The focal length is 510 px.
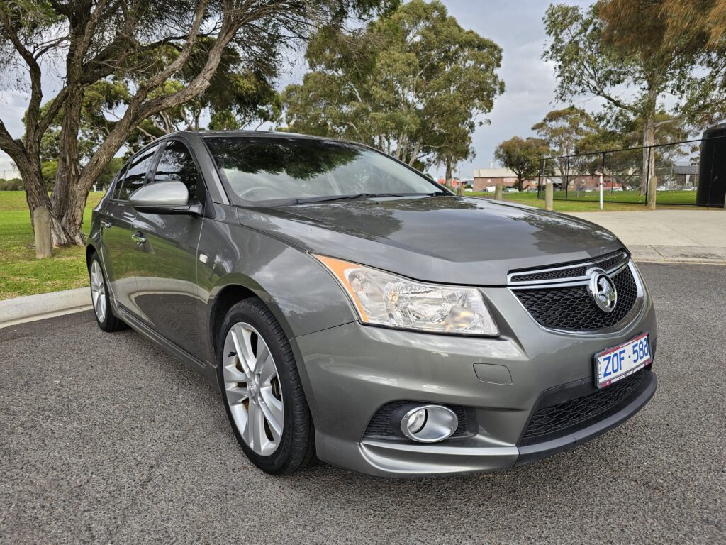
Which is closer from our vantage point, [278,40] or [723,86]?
[278,40]

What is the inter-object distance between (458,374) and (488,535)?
24.0 inches

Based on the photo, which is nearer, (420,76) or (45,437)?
(45,437)

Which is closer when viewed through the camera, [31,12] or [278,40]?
[31,12]

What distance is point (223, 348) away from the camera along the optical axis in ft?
7.64

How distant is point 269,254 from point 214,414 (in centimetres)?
117

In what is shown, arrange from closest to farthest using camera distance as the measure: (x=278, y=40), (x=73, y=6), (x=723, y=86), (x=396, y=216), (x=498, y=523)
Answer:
(x=498, y=523) < (x=396, y=216) < (x=73, y=6) < (x=278, y=40) < (x=723, y=86)

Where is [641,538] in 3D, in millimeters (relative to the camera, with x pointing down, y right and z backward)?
(907, 948, -1753)

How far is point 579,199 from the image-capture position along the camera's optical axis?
22.5 m

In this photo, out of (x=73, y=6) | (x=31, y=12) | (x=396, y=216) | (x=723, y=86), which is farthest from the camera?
(x=723, y=86)

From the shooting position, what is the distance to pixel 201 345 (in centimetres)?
255

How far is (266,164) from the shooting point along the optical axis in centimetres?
289

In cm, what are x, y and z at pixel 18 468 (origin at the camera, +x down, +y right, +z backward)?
(86, -150, -225)

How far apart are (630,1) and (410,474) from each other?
44.3 feet

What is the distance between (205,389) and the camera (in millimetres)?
3111

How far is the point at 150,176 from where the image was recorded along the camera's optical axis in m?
3.45

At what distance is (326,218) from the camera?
2.19 metres

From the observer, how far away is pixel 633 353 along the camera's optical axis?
2.01 m

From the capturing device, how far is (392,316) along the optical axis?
1729 millimetres

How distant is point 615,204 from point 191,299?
64.8ft

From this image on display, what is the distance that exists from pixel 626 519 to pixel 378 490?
0.91 meters

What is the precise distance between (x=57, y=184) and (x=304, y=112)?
25069mm

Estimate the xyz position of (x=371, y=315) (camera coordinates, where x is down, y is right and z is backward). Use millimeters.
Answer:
(145, 30, -1740)
